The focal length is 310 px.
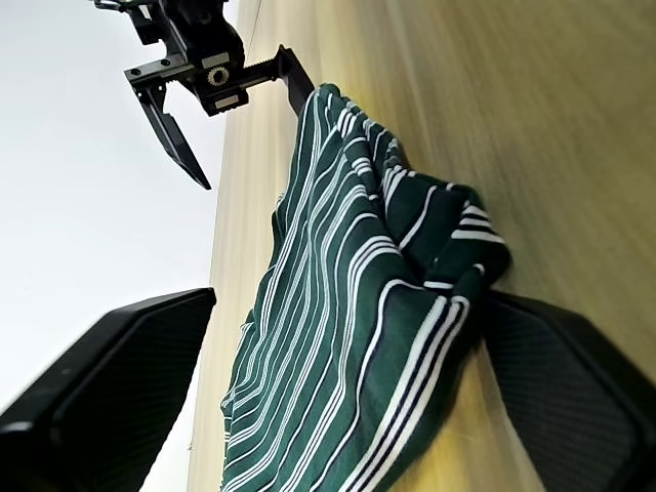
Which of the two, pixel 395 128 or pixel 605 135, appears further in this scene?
pixel 395 128

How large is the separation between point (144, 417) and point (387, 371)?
0.065 meters

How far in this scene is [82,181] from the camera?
609 mm

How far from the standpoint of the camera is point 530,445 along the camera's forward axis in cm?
6.5

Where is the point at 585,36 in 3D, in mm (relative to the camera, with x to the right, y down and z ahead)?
(72, -66, 87)

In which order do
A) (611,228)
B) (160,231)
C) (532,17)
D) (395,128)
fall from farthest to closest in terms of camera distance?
(160,231)
(395,128)
(532,17)
(611,228)

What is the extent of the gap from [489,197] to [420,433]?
8.3 cm

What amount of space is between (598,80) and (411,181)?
57 mm

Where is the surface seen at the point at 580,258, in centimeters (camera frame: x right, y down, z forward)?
(6.5, -0.2, 8.1)

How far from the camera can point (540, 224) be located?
9.2 centimetres

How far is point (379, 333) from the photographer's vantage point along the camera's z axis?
0.320 feet

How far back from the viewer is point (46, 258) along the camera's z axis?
579 mm

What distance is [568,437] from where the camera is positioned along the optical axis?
0.054 metres

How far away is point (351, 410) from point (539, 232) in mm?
91

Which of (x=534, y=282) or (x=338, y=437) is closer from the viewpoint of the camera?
(x=534, y=282)

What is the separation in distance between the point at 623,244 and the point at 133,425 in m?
0.117

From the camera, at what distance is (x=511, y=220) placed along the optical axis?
99mm

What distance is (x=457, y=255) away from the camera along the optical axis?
9.8 cm

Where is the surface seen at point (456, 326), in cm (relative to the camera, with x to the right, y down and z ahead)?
(3.3, 1.7, 8.4)

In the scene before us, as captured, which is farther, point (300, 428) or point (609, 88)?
point (300, 428)

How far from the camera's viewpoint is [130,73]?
0.693ft

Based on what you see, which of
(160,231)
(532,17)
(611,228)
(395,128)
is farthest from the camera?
(160,231)

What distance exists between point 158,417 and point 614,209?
0.120m
